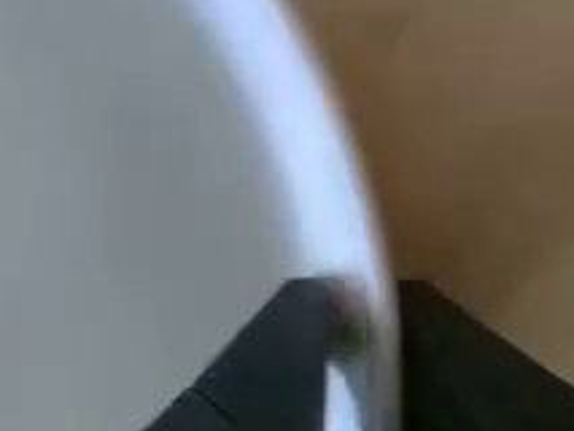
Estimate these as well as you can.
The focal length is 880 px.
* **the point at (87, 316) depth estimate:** 119 mm.
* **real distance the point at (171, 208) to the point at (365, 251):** 27 mm.
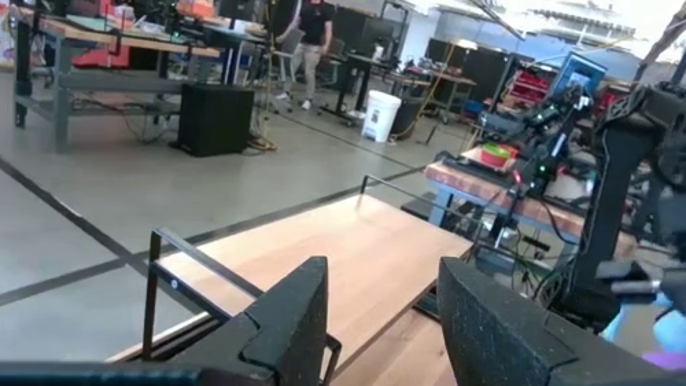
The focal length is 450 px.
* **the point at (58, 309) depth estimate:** 1733 mm.
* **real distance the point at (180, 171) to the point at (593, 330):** 3307 mm.
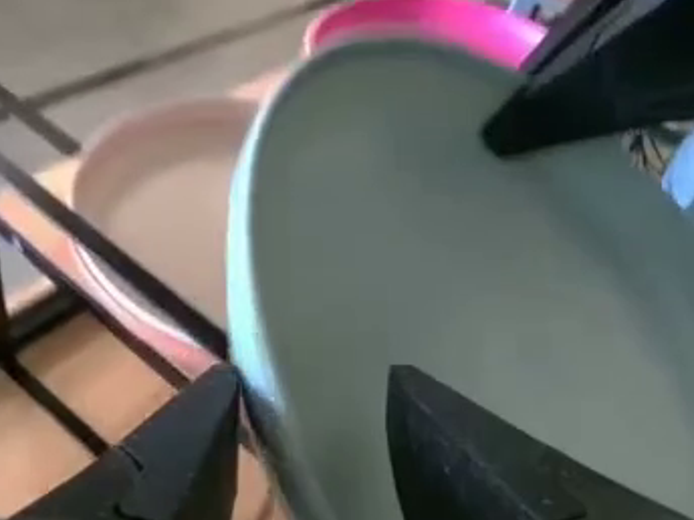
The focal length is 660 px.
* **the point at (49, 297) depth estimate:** 434 mm.
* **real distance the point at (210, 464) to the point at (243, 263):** 41 mm.
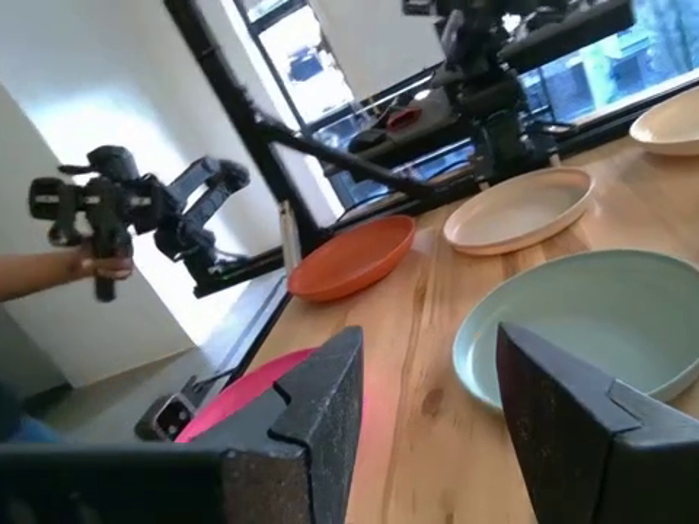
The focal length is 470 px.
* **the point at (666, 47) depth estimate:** 2700 mm.
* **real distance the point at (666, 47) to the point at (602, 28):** 2464 mm.
